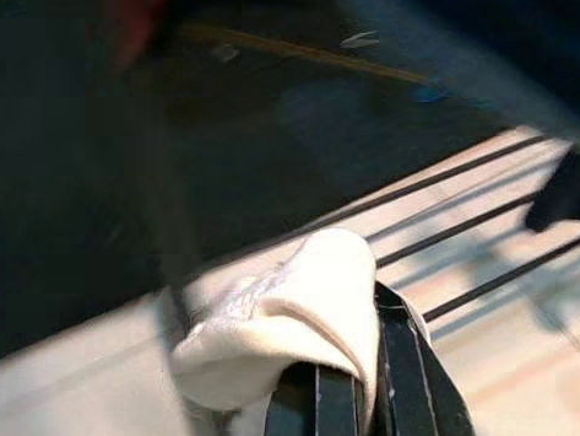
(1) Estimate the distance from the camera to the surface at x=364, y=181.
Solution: The surface at x=364, y=181 has a depth from the camera of 1014 mm.
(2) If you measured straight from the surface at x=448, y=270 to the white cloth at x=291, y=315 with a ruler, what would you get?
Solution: The distance separating the surface at x=448, y=270 and the white cloth at x=291, y=315 is roughly 888 mm.
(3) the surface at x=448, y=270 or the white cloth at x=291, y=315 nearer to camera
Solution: Comparing the surface at x=448, y=270 with the white cloth at x=291, y=315, the nearer to the camera is the white cloth at x=291, y=315.
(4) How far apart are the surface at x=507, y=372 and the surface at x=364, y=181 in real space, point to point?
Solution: The straight-line distance between the surface at x=507, y=372 and the surface at x=364, y=181 is 446 mm.
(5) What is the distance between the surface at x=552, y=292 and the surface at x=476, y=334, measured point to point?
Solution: Measured in 3D, the distance from the surface at x=552, y=292 to the surface at x=476, y=334 is 175 mm.
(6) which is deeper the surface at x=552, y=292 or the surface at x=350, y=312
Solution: Looking at the surface at x=552, y=292 and the surface at x=350, y=312, the one further back is the surface at x=552, y=292.
